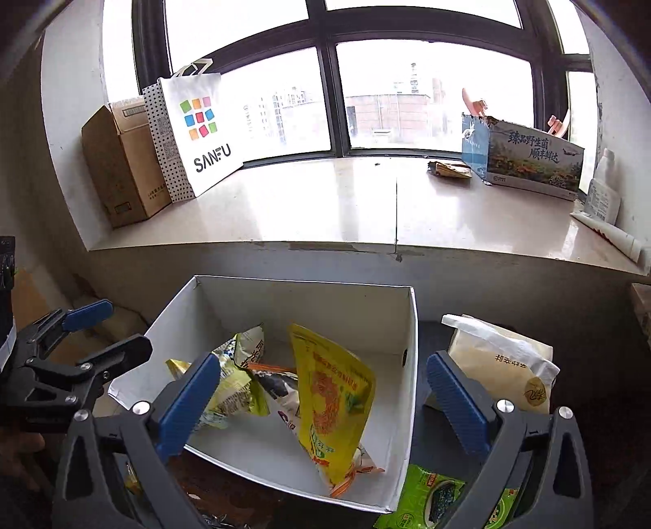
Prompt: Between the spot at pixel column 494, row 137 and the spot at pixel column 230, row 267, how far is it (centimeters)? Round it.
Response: 60

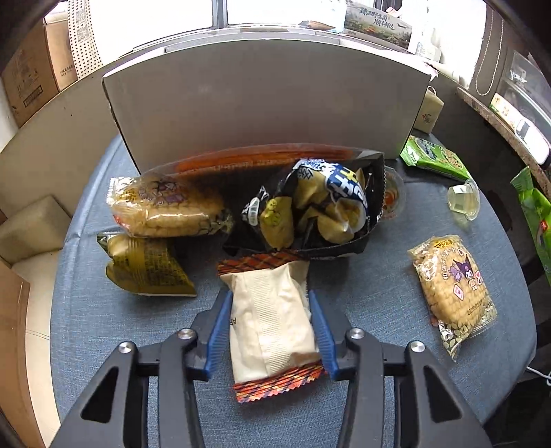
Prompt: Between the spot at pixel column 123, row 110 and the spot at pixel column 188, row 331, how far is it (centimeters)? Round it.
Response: 16

